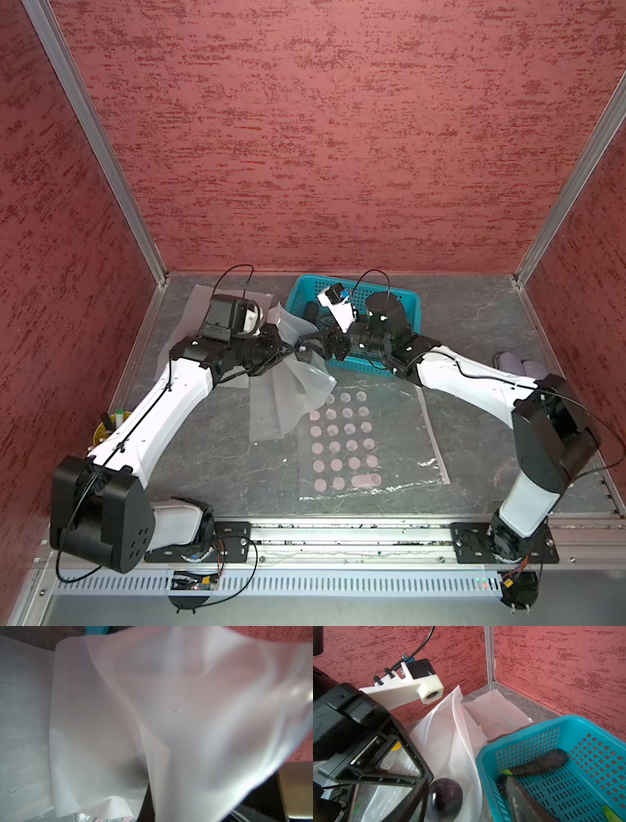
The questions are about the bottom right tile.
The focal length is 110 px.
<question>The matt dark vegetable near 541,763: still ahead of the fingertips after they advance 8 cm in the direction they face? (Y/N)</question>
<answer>Y</answer>
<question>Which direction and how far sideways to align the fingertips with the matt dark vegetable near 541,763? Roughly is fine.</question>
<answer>Right 18 cm</answer>
